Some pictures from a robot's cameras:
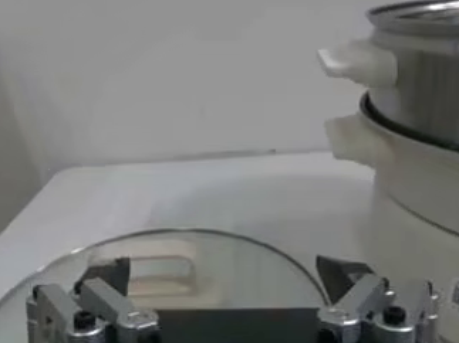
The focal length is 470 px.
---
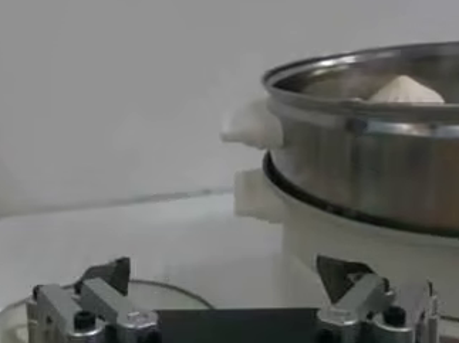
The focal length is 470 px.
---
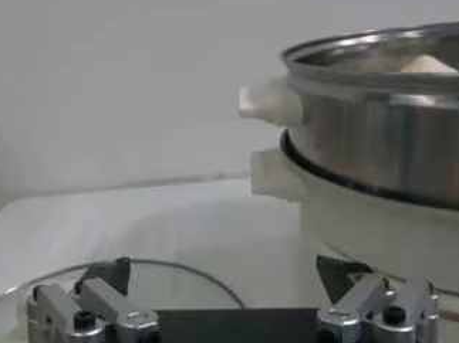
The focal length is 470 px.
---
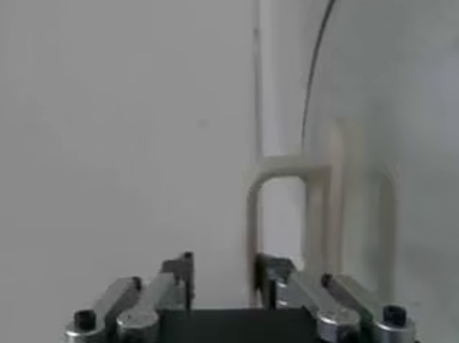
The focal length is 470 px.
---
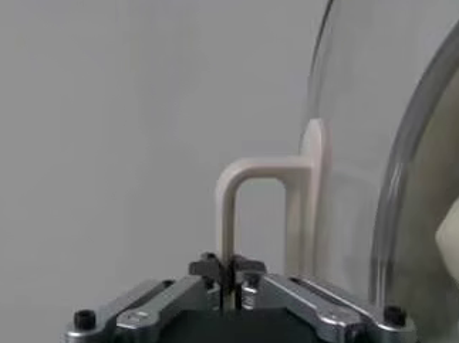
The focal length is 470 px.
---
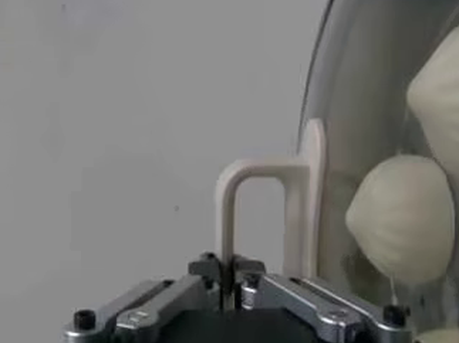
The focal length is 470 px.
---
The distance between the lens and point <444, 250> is 268 millimeters.
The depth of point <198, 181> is 546 millimeters.
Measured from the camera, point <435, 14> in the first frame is 427 millimeters away.
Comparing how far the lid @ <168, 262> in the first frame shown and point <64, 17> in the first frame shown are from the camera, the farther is point <64, 17> in the first frame shown.
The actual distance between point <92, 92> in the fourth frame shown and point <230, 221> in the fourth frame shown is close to 240 millimeters.
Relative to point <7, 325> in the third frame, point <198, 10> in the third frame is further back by 222 millimeters.
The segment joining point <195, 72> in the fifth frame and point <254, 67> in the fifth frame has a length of 70 millimeters.
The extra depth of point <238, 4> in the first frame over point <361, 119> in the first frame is 270 millimeters.
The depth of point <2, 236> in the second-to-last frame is 550 millimeters.
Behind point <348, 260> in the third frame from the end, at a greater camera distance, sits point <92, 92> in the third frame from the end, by 266 millimeters.
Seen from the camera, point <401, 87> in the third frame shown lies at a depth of 253 millimeters.
